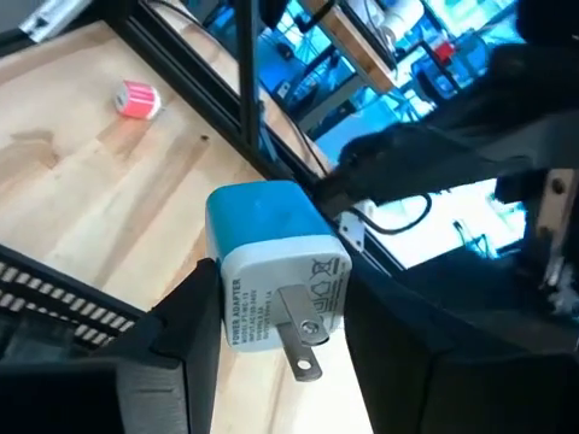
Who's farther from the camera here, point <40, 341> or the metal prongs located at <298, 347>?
point <40, 341>
